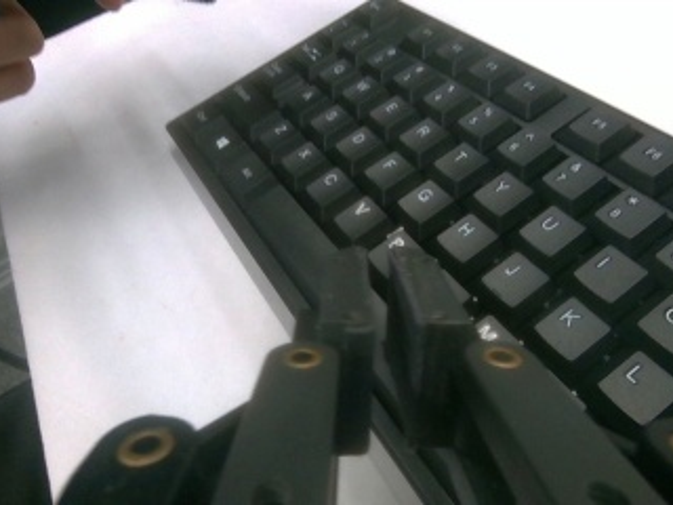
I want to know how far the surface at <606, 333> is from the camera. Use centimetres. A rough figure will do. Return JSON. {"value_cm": 11}
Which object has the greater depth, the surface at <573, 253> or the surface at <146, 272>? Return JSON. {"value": "surface at <146, 272>"}
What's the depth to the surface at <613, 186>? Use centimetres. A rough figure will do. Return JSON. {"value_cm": 14}
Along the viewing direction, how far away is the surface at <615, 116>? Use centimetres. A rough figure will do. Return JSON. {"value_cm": 15}
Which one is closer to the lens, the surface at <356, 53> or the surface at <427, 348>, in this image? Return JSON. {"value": "surface at <427, 348>"}
